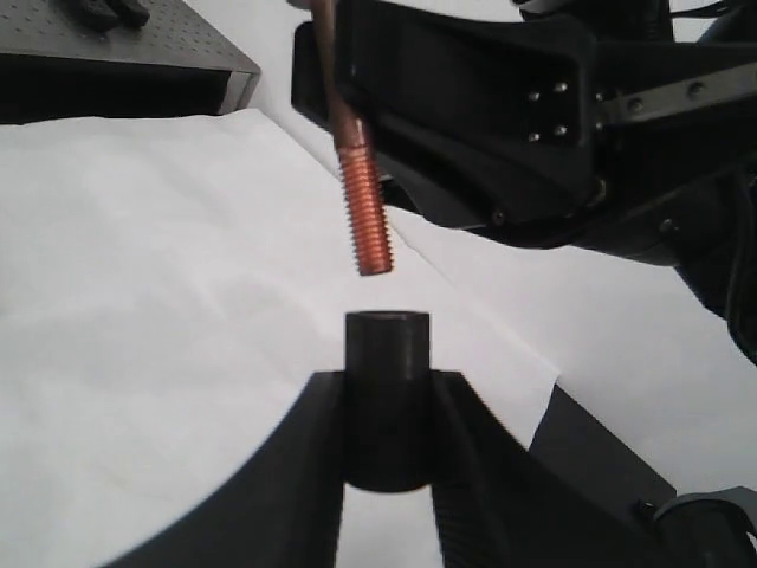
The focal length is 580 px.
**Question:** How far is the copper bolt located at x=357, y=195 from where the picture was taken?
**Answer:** 12.1 cm.

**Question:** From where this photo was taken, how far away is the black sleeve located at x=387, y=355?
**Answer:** 10.6 cm.

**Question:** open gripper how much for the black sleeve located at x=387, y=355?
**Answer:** 1.5 cm.

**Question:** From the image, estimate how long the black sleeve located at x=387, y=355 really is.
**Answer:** 3.2 cm.

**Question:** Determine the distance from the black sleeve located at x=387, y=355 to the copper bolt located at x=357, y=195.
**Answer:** 3.5 cm.

